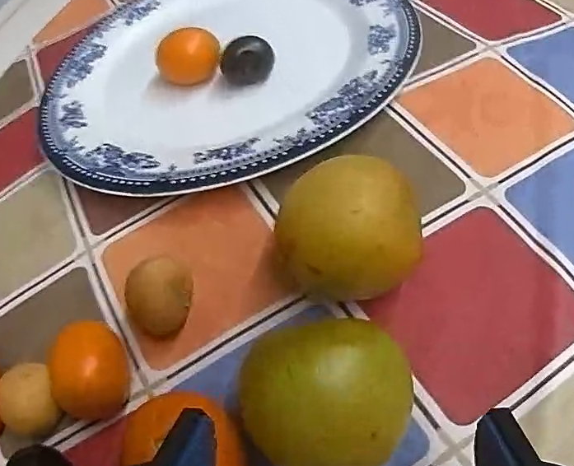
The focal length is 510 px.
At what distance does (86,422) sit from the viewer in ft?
0.562

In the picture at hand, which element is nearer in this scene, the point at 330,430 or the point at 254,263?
the point at 330,430

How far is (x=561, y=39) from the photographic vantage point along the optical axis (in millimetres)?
253

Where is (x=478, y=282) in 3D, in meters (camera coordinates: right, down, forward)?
(0.070, 0.018, 0.176)

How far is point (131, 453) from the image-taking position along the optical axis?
133 millimetres

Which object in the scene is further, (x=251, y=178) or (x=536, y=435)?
(x=251, y=178)

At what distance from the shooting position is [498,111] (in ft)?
0.736

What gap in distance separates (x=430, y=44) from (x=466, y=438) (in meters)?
0.208

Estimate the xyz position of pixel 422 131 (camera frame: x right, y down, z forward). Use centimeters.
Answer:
(6.1, -4.7, 22.3)

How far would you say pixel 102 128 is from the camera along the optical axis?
0.838 ft

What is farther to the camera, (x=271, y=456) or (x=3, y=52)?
(x=3, y=52)

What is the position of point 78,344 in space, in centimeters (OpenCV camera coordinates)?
(-7.2, 3.6, 16.0)

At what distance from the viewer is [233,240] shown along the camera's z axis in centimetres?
20.6

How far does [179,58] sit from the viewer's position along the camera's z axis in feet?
0.824

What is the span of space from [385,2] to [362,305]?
189 millimetres

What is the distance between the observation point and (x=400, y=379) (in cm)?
12.6

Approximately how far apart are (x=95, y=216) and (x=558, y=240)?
0.204 metres

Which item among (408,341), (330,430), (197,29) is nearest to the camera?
(330,430)

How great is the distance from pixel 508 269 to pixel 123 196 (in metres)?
0.173

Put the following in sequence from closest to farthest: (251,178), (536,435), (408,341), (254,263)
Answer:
(536,435) → (408,341) → (254,263) → (251,178)

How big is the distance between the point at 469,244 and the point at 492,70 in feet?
0.372

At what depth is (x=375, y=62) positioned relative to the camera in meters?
0.242
